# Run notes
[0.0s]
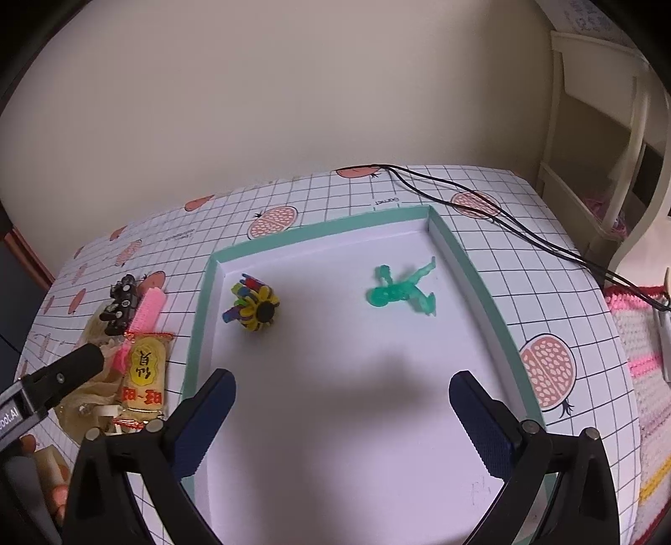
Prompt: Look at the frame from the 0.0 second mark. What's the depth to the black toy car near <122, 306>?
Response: about 0.225 m

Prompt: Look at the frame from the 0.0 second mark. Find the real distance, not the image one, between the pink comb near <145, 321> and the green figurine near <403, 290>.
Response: about 0.265 m

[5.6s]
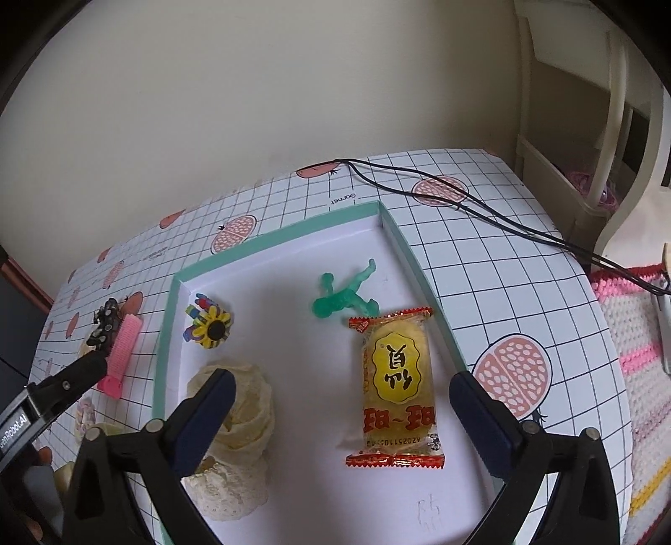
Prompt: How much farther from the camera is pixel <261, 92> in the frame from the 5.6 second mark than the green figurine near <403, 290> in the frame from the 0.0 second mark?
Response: 0.097 m

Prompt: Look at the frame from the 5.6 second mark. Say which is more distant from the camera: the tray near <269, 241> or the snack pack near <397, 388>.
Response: the tray

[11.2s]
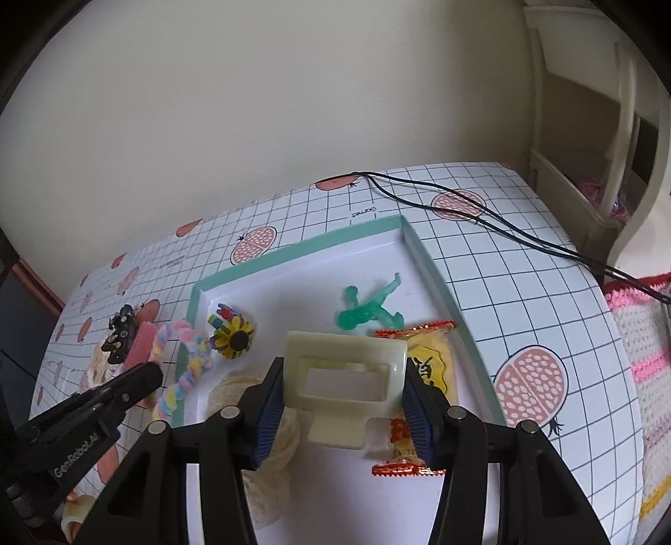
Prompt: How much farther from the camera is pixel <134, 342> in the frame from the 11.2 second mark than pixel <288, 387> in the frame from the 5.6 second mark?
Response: 0.061 m

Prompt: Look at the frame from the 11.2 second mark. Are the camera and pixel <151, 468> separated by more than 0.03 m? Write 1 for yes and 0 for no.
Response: 1

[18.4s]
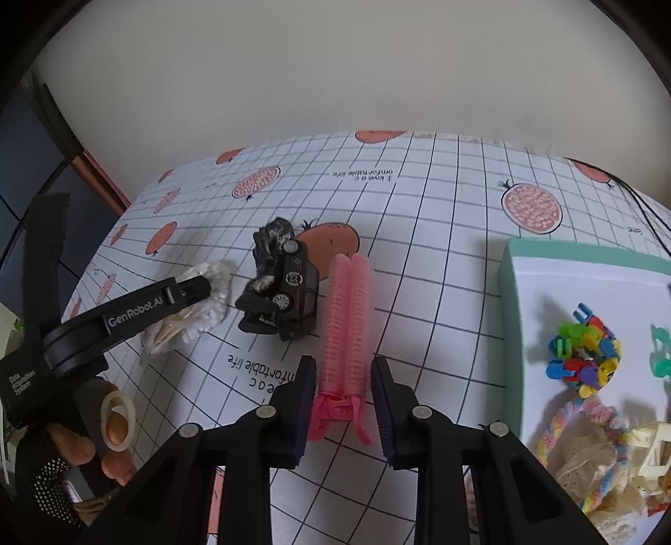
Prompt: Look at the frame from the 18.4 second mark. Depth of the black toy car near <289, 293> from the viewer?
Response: about 0.154 m

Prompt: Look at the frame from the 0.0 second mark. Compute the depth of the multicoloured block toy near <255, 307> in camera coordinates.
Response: about 0.187 m

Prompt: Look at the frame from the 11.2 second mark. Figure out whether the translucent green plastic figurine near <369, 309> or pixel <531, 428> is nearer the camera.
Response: pixel <531, 428>

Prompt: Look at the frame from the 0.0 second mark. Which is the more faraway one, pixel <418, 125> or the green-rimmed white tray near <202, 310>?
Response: pixel <418, 125>

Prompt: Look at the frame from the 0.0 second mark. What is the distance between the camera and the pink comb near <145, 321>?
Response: about 0.223 m

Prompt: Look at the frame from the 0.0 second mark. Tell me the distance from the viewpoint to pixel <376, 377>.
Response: about 0.172 m

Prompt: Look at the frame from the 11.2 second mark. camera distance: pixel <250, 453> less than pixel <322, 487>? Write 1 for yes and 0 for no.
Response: 1

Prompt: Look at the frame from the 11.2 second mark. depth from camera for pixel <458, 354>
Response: about 0.166 m

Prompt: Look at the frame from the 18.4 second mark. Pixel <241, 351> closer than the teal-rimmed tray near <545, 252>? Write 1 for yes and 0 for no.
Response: 0

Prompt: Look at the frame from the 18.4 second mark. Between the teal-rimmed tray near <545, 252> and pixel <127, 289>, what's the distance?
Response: about 0.478 m

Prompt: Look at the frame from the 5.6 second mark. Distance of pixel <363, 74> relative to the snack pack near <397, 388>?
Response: about 0.398 m

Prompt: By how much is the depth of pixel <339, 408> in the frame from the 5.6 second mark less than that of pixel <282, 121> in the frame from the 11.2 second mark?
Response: 0.173 m

